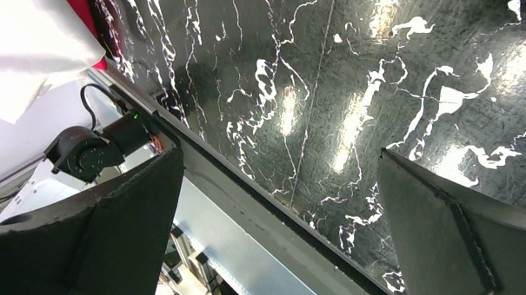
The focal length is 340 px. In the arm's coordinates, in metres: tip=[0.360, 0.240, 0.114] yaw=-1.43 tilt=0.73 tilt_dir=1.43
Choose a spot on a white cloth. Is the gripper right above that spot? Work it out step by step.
White cloth: at (49, 48)
Where the gripper would land: (389, 59)
Gap right in the picture ≈ -0.414 m
Gap up in the picture ≈ -0.100 m (as if seen from straight overhead; perspective puts the point's pixel above the landing spot)
Picture right, in the arm's axes = (cos(yaw), sin(yaw)) = (cos(-1.43), sin(-1.43)) = (0.140, -0.990)
Picture up, in the arm's axes = (-sin(yaw), cos(yaw)) = (0.990, 0.140)
Move = gap right * picture right + gap up * picture up = -0.414 * (0.140, -0.990) + (-0.100) * (0.990, 0.140) = (-0.157, 0.396) m
Target = tip + move = (0.360, 0.240) + (-0.157, 0.396) = (0.203, 0.636) m
Distance to move = sqrt((-0.157)^2 + 0.396^2) = 0.426 m
Lined up (within 0.02 m)? 0.426 >= 0.02, so no
